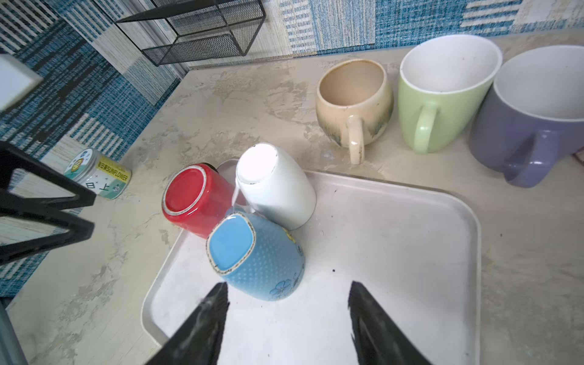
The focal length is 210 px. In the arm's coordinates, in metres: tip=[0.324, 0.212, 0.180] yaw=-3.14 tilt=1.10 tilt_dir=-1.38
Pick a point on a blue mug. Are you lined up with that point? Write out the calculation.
Blue mug: at (256, 259)
Where the gripper would land if lowered vertically: (342, 317)
Error right in the image ≈ -0.059 m
Error up in the image ≈ 0.039 m
Image right, in the arm's axes = (cos(yaw), sin(yaw)) = (cos(-3.14), sin(-3.14)) = (-1.000, -0.002)
Image up, in the arm's axes = (-sin(yaw), cos(yaw)) = (0.002, -1.000)
Move = error right × image right + error up × image up = -0.059 × (-1.000, -0.002) + 0.039 × (0.002, -1.000) = (0.059, -0.039) m
Goal = tip + move = (0.324, 0.212) + (0.059, -0.039) = (0.383, 0.173) m
Length of the move = √(0.059² + (-0.039)²) = 0.071 m
Lined up (within 0.02 m)? 0.071 ≥ 0.02, so no
